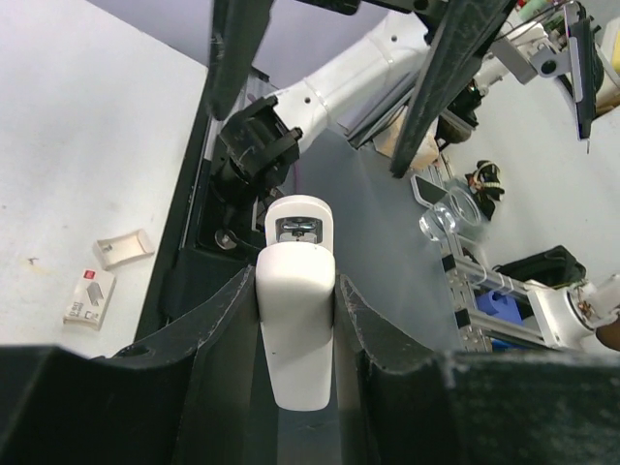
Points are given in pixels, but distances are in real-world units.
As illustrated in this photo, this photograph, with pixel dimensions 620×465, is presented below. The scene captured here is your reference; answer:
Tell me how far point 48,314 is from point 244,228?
0.238 meters

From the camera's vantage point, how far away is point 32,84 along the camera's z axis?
17.27 inches

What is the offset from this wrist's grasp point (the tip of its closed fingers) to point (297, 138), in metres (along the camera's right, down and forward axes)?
(-0.006, -0.125, 0.268)

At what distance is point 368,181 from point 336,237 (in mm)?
189

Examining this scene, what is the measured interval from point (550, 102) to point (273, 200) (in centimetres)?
233.6

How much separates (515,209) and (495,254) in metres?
0.288

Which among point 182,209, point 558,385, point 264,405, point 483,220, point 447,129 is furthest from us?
point 483,220

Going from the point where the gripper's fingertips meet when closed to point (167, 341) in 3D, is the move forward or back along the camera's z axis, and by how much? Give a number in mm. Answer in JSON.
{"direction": "back", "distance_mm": 72}

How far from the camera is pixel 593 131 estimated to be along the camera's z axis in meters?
1.999

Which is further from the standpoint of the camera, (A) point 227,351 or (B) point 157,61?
(B) point 157,61

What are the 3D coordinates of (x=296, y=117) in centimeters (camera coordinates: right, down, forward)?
(-1.2, -13.1, 41.9)

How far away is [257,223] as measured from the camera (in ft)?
1.746

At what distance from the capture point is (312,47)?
67.4 cm

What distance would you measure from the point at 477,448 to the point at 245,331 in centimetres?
6.4

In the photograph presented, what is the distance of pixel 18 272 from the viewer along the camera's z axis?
342 millimetres

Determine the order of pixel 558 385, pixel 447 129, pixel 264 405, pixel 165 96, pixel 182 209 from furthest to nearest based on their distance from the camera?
pixel 447 129 → pixel 165 96 → pixel 182 209 → pixel 264 405 → pixel 558 385

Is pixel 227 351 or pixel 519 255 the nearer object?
pixel 227 351

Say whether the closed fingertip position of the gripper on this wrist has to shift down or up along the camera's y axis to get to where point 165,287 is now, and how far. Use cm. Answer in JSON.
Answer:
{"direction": "down", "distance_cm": 3.8}

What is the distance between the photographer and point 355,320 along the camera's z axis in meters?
0.099

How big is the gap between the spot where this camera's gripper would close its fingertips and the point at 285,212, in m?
0.030

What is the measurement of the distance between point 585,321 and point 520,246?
1.535 metres

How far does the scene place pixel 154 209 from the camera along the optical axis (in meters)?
0.453

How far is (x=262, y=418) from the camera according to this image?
2.41 inches

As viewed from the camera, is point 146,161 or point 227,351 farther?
point 146,161

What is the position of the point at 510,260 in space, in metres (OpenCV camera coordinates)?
(1.178, 0.136, 2.206)

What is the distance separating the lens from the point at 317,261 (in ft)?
0.434

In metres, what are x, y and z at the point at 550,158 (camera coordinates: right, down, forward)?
(1.382, -0.446, 2.147)
